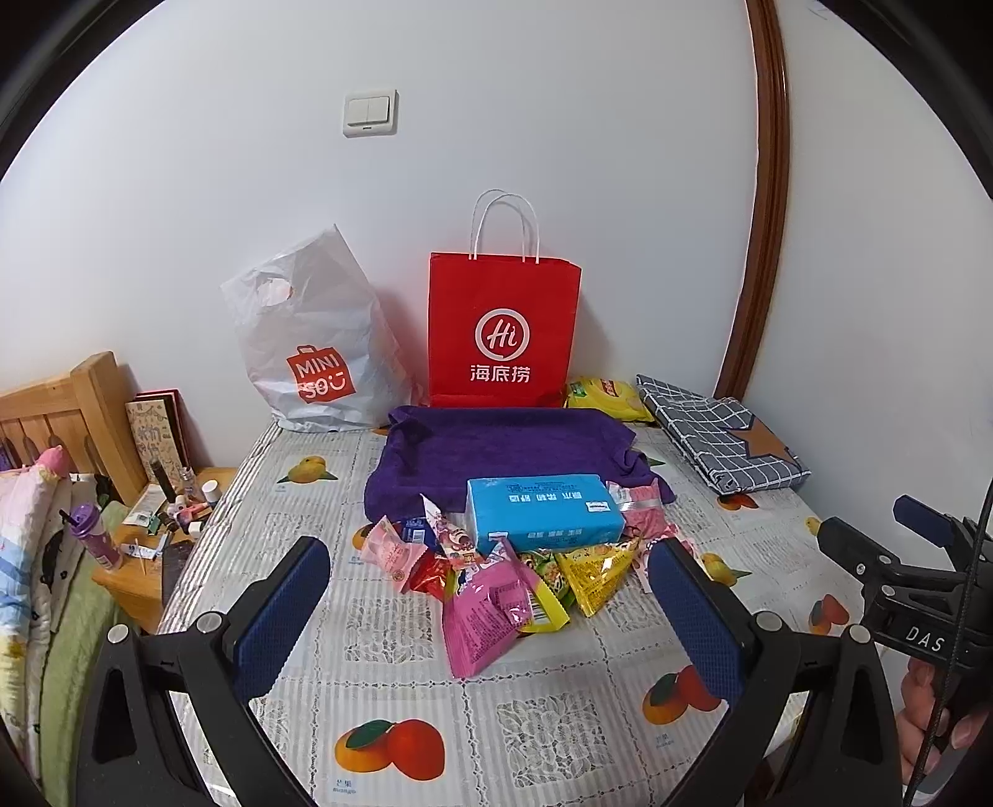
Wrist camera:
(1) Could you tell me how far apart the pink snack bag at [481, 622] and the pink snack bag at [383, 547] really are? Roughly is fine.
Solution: approx. 13 centimetres
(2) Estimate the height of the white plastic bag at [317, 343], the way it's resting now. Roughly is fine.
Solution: approx. 29 centimetres
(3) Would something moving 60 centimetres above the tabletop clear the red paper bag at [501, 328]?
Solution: yes
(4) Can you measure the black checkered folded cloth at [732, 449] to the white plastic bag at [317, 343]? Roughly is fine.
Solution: approx. 70 centimetres
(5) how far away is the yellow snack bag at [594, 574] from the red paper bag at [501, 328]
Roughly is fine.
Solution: approx. 38 centimetres
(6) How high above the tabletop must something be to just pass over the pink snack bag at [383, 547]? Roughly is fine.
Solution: approx. 4 centimetres
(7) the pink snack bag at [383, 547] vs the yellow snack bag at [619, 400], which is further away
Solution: the yellow snack bag
